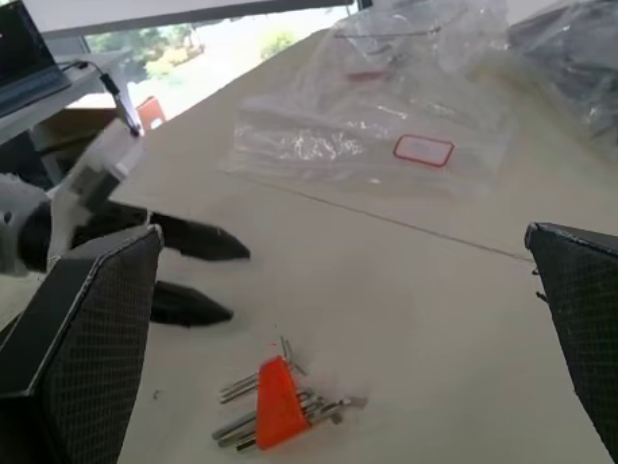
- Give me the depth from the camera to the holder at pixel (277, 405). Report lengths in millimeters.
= 280
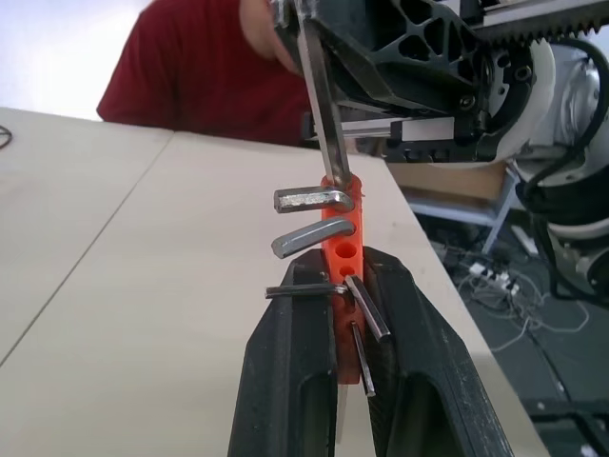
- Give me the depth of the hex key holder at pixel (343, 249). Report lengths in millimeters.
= 83
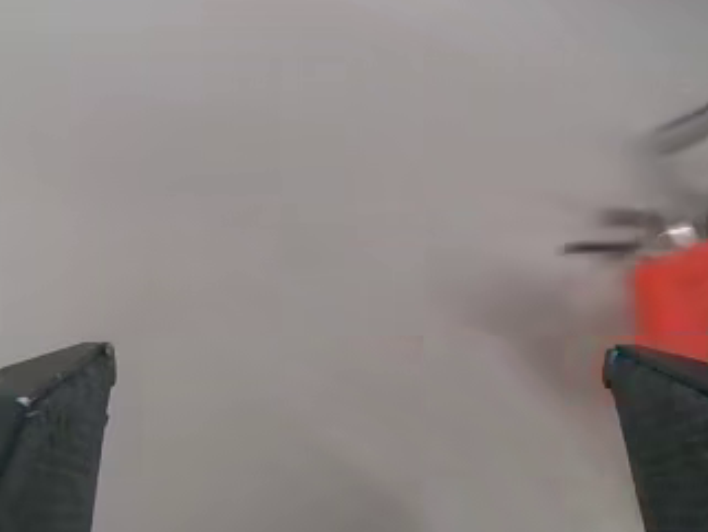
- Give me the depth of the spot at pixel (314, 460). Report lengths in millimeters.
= 123
